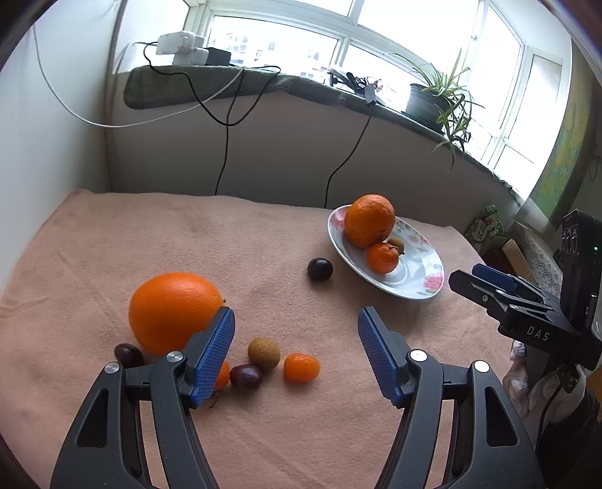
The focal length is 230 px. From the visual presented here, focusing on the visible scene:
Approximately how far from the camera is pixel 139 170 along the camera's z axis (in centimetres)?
38.3

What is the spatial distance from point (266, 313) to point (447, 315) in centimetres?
24.4

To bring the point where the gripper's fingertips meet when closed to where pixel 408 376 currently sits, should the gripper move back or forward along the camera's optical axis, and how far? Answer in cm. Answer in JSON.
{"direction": "back", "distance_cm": 6.4}

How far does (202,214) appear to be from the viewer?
284 millimetres

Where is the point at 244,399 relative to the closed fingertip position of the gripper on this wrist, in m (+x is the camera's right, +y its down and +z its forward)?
(-0.038, 0.075, 0.012)

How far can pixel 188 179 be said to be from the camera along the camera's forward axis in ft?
1.380

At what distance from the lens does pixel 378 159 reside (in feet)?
1.585

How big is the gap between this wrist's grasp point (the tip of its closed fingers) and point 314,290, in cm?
11.5

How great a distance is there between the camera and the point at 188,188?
17.06 inches

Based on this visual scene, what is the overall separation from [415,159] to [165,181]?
590 millimetres

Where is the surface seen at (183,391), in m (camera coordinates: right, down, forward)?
(-0.038, 0.047, 0.059)

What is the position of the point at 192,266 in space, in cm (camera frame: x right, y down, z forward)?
(-10.8, 1.7, 22.3)

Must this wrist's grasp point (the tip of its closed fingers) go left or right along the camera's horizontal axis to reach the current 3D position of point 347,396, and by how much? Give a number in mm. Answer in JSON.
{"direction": "right", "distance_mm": 42}

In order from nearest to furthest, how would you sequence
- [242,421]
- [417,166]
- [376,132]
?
[242,421] < [376,132] < [417,166]

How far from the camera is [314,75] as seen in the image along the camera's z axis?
3.143 ft

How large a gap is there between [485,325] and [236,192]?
0.526m

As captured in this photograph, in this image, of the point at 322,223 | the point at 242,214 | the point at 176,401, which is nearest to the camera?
the point at 176,401

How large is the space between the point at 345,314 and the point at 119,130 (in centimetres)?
51.4

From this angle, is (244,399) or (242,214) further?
(242,214)

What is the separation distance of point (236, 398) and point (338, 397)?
0.265ft

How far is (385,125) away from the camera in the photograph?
43.1 cm

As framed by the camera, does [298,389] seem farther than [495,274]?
No

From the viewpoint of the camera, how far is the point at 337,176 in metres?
0.491

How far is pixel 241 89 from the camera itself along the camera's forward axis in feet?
1.085

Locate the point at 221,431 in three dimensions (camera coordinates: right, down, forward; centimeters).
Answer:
(-5.3, 12.6, 11.8)

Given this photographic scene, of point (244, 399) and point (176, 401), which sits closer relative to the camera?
point (176, 401)

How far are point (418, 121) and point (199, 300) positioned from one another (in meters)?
0.649
